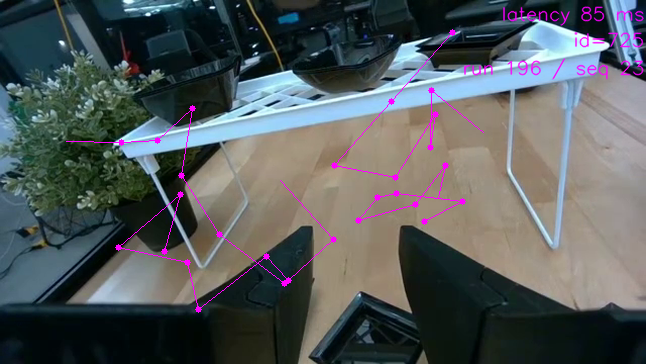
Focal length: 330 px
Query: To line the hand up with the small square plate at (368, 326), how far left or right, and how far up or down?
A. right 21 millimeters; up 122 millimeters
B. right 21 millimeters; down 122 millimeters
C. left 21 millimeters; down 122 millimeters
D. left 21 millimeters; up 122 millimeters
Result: B.
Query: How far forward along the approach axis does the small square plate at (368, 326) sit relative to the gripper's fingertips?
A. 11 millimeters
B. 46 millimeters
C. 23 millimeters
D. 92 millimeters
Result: D.
